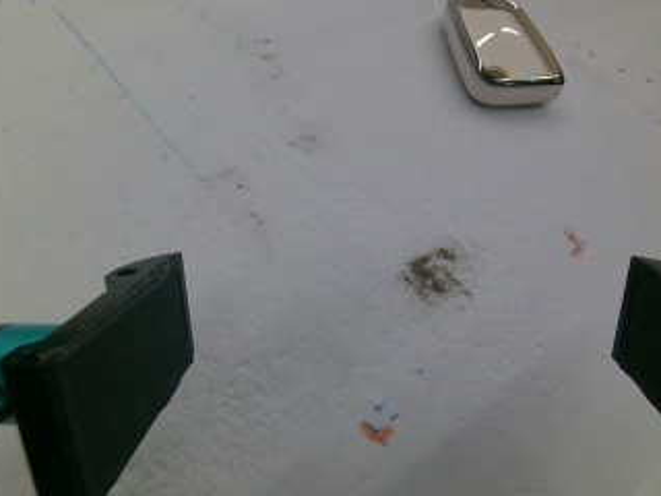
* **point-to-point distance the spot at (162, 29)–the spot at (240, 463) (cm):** 19
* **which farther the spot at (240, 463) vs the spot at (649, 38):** spot at (649, 38)
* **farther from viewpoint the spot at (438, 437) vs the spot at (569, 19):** spot at (569, 19)
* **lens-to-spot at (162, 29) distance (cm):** 21
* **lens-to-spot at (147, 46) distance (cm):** 21
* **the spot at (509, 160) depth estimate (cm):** 18
